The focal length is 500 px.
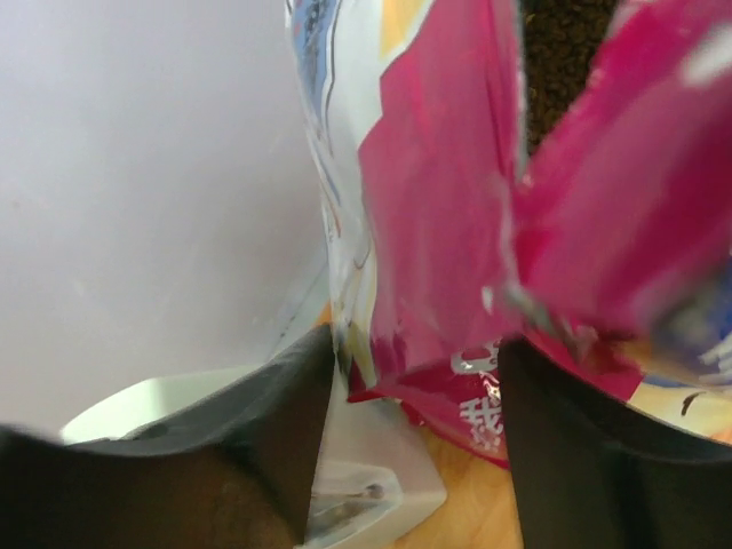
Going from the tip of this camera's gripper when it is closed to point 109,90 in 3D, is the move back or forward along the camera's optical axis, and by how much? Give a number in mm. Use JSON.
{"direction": "forward", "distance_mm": 74}

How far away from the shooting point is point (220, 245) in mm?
305

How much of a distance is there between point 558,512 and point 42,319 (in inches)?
9.47

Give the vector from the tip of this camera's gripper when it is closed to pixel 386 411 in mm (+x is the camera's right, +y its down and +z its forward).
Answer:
(-3, 61, 141)

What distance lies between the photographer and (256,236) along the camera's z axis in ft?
1.063

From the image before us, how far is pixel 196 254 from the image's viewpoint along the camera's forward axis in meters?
0.293

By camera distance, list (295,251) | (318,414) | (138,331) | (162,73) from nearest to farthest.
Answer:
(318,414) → (162,73) → (138,331) → (295,251)

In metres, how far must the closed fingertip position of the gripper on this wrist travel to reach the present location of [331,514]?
0.151

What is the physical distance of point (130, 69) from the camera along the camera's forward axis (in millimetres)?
225

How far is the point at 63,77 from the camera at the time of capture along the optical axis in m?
0.208

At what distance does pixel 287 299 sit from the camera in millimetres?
377

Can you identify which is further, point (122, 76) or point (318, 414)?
point (122, 76)

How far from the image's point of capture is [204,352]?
0.332m

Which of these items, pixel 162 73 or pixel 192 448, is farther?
pixel 162 73

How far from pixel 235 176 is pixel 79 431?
0.168 metres

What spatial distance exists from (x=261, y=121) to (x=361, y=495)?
0.211 m

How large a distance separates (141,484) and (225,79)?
25.1cm

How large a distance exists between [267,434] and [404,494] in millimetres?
191

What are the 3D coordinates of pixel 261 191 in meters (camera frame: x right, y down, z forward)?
(-0.063, -0.051, 0.312)

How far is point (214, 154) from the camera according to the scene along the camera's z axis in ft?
0.903

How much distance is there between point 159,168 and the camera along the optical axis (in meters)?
0.255

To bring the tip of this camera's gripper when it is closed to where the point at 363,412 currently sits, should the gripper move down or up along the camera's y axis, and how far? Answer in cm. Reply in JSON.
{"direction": "down", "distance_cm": 5.4}

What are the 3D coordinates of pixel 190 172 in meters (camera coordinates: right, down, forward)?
(-0.091, -0.053, 0.269)

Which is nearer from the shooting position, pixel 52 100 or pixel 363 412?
pixel 52 100

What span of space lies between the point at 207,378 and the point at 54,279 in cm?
10.9

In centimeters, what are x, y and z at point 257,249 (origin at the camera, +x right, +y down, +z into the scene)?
(-6.9, -1.6, 33.1)

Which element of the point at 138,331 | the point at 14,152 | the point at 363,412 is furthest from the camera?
the point at 138,331
